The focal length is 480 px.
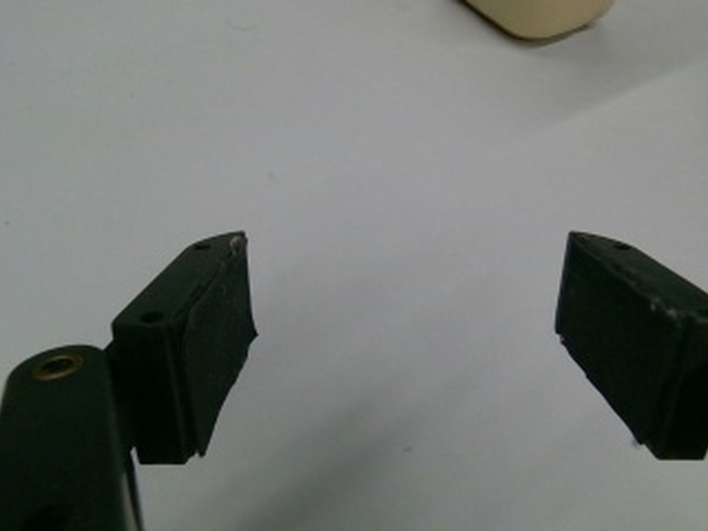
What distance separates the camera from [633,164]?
0.705 feet

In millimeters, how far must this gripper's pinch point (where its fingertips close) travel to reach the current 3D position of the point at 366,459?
49

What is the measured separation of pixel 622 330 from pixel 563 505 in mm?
71

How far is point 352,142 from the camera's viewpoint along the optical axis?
201 millimetres

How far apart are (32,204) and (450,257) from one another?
0.470 feet

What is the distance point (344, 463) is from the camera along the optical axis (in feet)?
0.419

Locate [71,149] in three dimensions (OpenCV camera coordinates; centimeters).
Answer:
(-10.3, -4.3, 18.0)

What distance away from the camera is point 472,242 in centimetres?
17.7

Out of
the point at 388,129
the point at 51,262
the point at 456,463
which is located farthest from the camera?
the point at 388,129

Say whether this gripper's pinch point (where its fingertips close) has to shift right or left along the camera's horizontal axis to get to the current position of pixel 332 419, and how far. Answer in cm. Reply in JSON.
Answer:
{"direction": "left", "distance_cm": 2.1}

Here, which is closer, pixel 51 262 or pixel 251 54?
pixel 51 262

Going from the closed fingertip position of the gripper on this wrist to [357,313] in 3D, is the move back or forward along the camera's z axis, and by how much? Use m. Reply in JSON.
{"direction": "forward", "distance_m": 0.041}

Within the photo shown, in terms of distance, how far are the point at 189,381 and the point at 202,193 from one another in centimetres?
11.4

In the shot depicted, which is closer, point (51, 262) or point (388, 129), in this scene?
point (51, 262)

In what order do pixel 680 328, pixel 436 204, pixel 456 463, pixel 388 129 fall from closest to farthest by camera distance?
pixel 680 328, pixel 456 463, pixel 436 204, pixel 388 129

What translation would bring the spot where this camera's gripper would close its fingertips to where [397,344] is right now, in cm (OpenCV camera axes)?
(-0.1, 1.7, 3.7)

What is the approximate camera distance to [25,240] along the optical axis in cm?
15.6

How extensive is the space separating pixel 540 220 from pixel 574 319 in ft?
0.328

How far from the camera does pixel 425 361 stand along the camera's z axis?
0.148 metres

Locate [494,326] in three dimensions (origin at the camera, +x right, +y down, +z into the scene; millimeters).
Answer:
(47, 20, 157)

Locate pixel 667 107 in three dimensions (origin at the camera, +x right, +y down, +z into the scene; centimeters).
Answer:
(16.6, -8.4, 24.5)

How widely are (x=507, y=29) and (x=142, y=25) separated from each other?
188 mm

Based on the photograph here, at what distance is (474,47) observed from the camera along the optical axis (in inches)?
10.06

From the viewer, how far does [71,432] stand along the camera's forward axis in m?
0.059

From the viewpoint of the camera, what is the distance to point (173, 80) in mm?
210

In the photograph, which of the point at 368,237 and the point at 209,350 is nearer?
the point at 209,350
